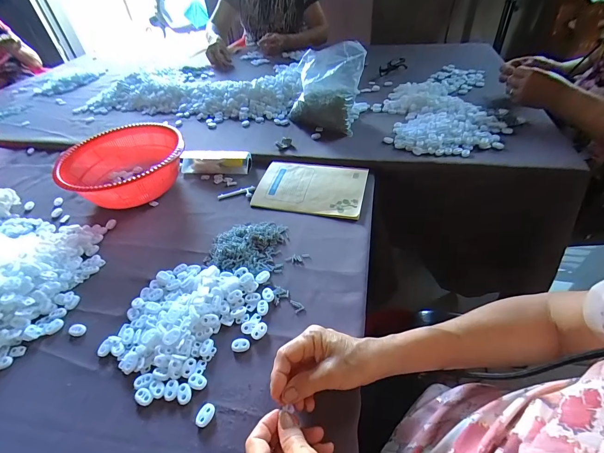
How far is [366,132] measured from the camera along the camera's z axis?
0.751 metres

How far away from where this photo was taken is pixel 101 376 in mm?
383

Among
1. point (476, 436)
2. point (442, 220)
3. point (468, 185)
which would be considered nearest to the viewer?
point (476, 436)

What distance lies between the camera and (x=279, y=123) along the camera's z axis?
0.827 meters

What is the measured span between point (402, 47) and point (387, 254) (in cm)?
92.1

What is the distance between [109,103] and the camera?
3.333ft

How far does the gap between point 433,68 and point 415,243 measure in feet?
2.737

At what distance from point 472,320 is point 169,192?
1.937 ft

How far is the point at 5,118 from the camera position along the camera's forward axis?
103.4cm

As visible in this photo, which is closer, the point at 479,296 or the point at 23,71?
the point at 479,296

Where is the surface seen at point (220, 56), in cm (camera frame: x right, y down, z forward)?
(-31.9, -66.8, 121.2)

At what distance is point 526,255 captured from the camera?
30.14 inches

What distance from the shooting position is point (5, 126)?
986mm

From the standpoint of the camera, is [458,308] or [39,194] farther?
[458,308]

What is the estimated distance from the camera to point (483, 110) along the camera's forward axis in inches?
29.71

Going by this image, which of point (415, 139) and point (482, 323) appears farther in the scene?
point (415, 139)

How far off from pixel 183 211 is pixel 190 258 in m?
0.128

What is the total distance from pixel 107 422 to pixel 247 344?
0.170 meters

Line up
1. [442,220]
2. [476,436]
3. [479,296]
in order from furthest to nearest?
[479,296], [442,220], [476,436]

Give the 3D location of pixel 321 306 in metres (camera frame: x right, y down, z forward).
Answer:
(0.027, 0.111, 0.426)

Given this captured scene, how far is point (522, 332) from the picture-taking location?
330 mm

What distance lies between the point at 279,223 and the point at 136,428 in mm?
346

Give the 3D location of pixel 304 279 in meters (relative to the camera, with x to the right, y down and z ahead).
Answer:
(0.004, 0.079, 0.463)
